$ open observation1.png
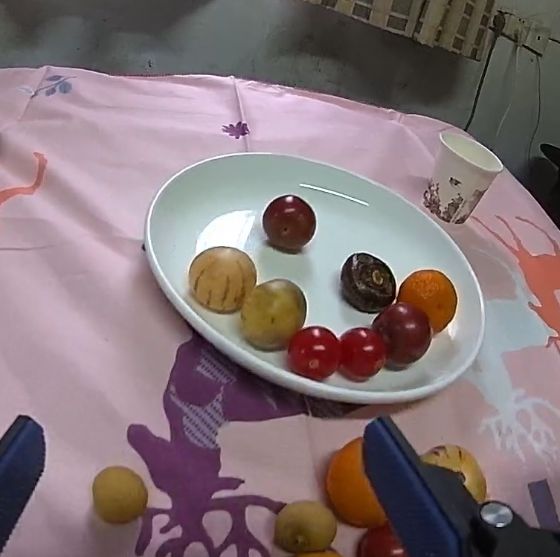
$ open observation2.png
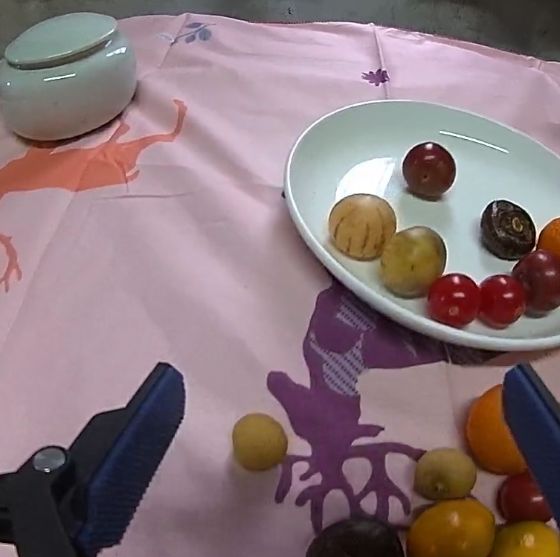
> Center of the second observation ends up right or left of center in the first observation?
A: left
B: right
A
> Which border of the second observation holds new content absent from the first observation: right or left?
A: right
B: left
B
